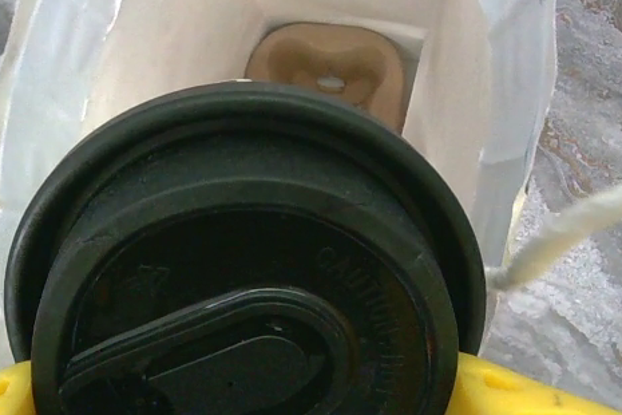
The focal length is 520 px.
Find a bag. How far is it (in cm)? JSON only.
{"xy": [34, 139], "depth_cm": 17.3}
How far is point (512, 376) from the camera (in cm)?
8.2
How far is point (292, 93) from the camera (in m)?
0.082
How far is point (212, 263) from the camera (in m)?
0.079
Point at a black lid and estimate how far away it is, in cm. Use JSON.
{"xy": [241, 346], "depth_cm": 8.2}
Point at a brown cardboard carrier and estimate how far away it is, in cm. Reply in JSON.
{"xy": [328, 71], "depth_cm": 38.0}
